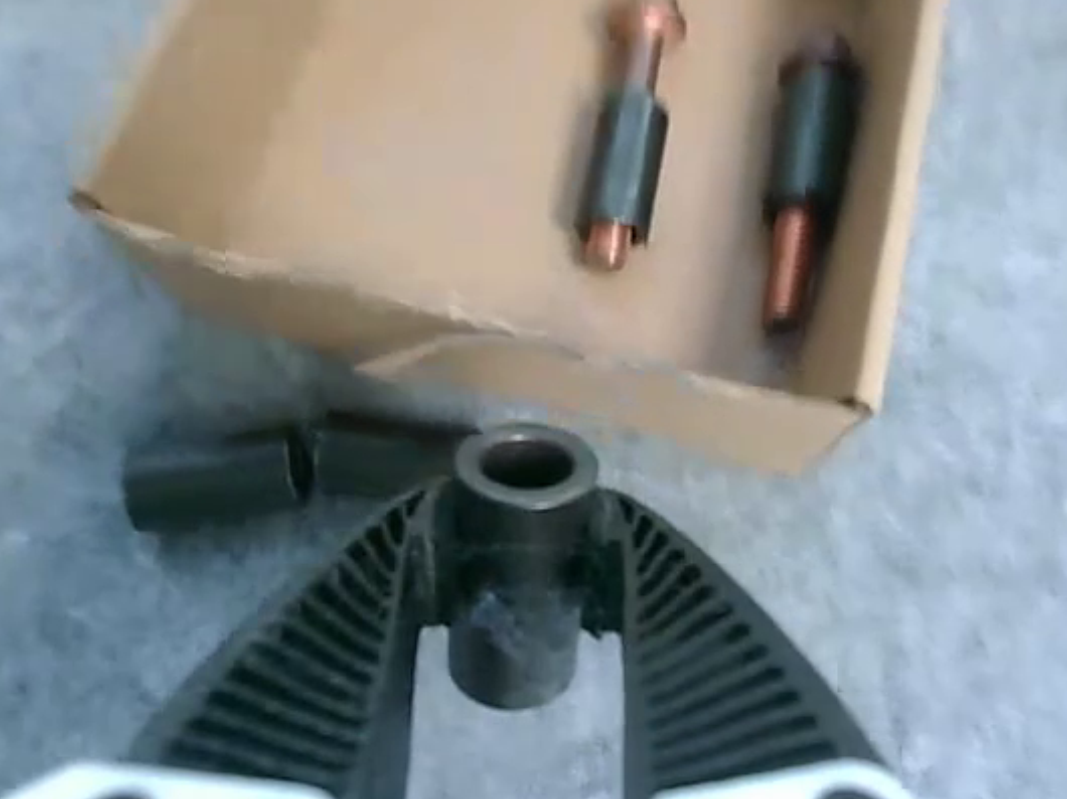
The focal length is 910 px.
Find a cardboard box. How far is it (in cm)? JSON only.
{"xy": [339, 162], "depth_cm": 23.5}
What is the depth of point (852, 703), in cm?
19.2
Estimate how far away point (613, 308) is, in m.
0.22
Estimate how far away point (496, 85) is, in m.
0.24
